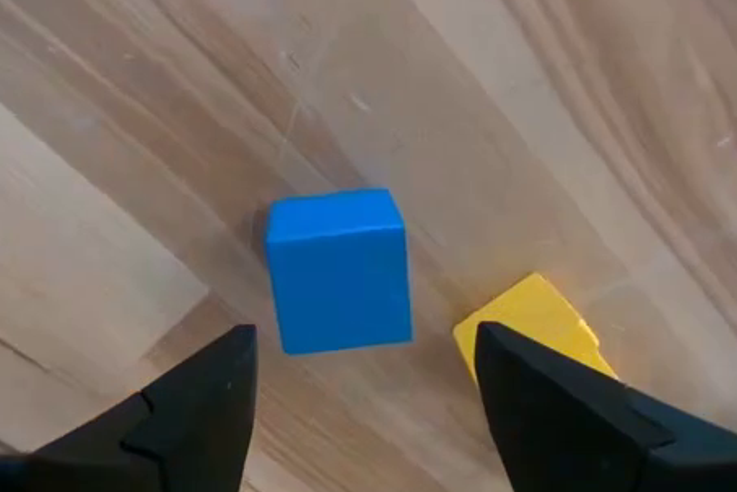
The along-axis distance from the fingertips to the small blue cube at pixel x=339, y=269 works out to 0.5 in.
